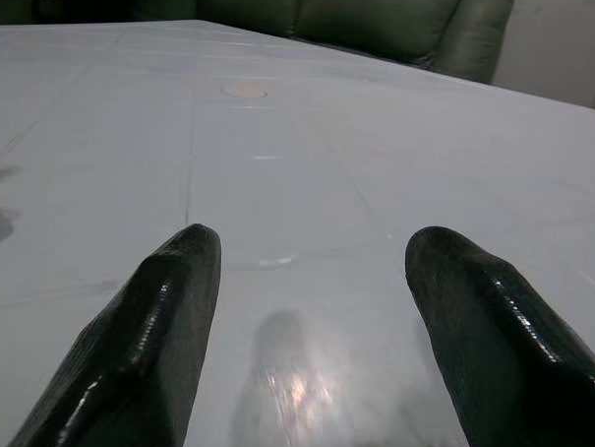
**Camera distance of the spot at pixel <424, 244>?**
~9.8 cm.

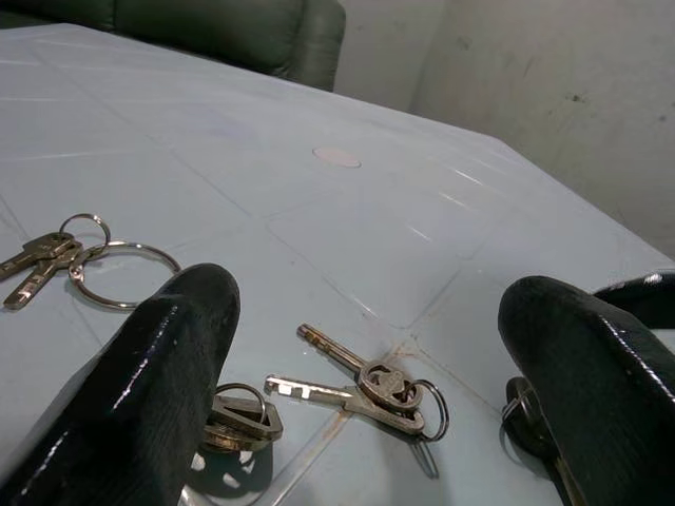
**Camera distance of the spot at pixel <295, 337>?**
~17.6 cm.

